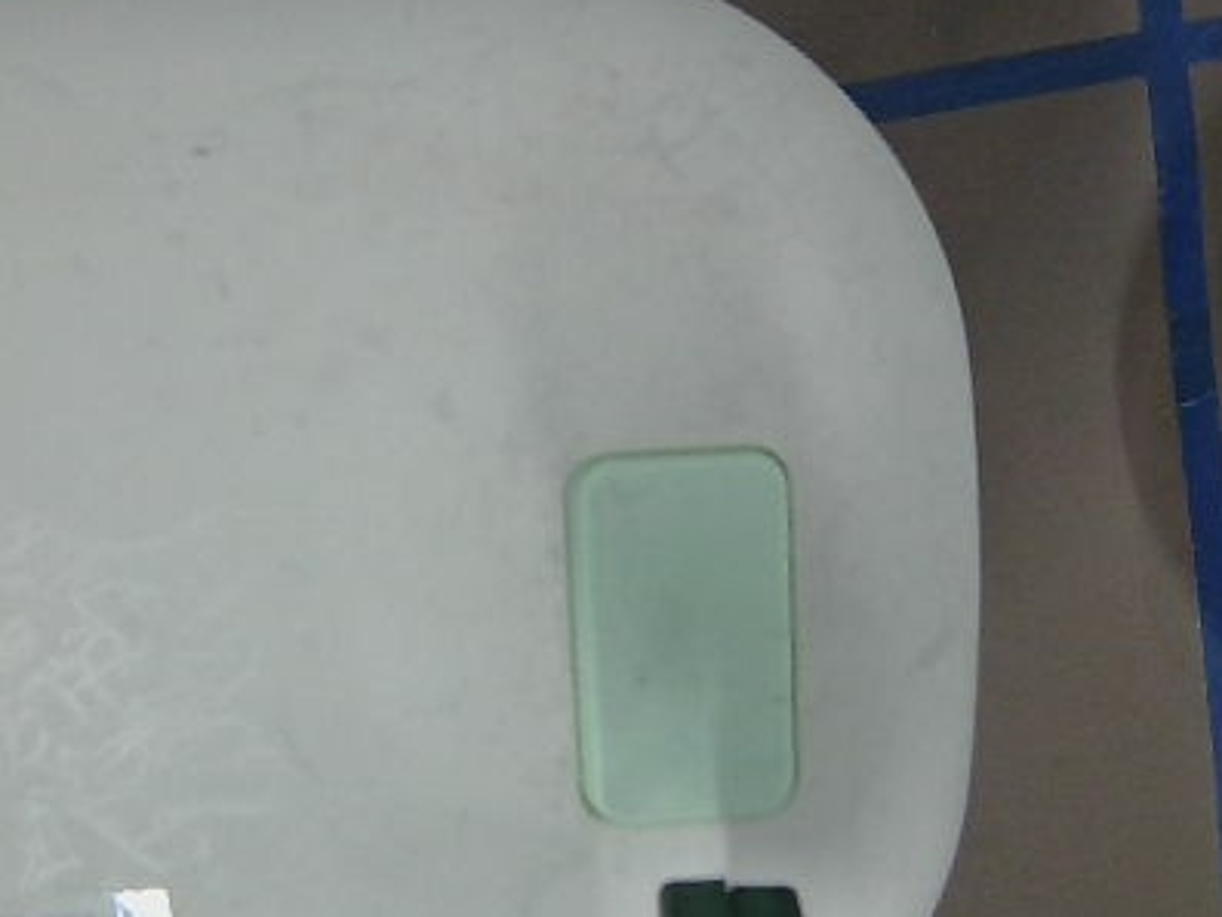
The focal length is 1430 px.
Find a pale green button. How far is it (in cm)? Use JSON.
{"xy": [681, 540], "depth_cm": 16.4}
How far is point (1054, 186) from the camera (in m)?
0.34
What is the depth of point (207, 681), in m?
0.17
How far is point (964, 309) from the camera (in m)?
0.35
